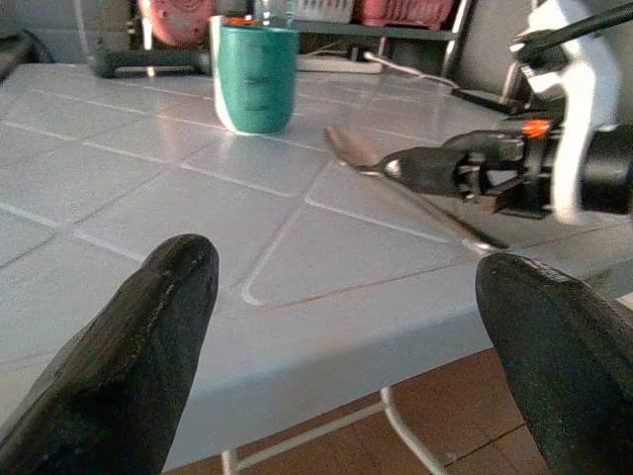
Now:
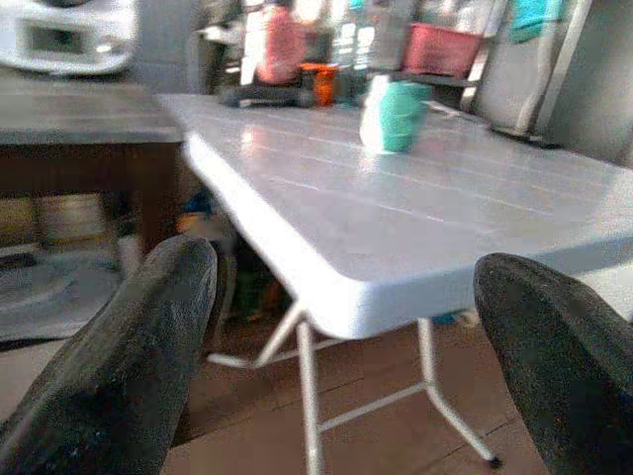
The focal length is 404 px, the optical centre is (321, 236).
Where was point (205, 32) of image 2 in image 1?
out of view
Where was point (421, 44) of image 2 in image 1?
out of view
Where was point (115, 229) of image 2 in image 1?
hidden
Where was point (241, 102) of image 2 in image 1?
[117, 71]
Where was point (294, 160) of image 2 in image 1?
[73, 155]
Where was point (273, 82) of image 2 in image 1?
[175, 44]
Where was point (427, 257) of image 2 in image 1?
hidden
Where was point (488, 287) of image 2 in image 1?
on the gripper
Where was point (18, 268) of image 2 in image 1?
out of view
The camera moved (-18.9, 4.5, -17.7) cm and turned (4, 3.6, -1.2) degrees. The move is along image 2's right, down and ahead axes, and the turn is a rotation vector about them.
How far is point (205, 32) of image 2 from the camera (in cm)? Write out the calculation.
In image 1: out of view, so can't triangulate
Estimated depth: about 93.5 cm
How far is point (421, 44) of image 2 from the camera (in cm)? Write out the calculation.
In image 1: out of view, so can't triangulate
Estimated depth: about 108.9 cm
